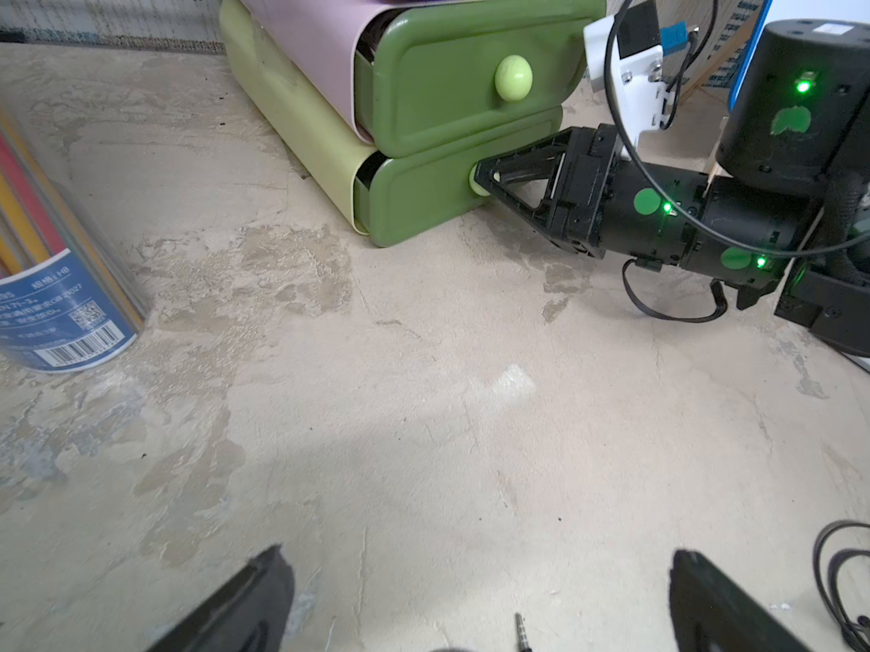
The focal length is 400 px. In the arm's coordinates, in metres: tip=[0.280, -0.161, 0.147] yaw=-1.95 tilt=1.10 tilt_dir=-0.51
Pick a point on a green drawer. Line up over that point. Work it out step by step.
Green drawer: pixel (426, 95)
Where the gripper would land: (422, 608)
Gap right in the image ≈ -0.032 m
Gap up in the image ≈ 0.232 m
Image right, in the arm's axes = (cos(yaw), sin(yaw)) = (cos(-1.95), sin(-1.95)) = (-0.370, -0.929)
Image up, in the arm's axes = (-sin(yaw), cos(yaw)) = (0.929, -0.370)
Move = gap right × image right + gap up × image up = -0.032 × (-0.370, -0.929) + 0.232 × (0.929, -0.370) = (0.227, -0.056) m
Goal = tip + move = (0.280, -0.161) + (0.227, -0.056) = (0.507, -0.217) m
Distance to move = √(0.227² + (-0.056)²) = 0.234 m
Lined up already (within 0.02 m)? 0.234 ≥ 0.02, so no
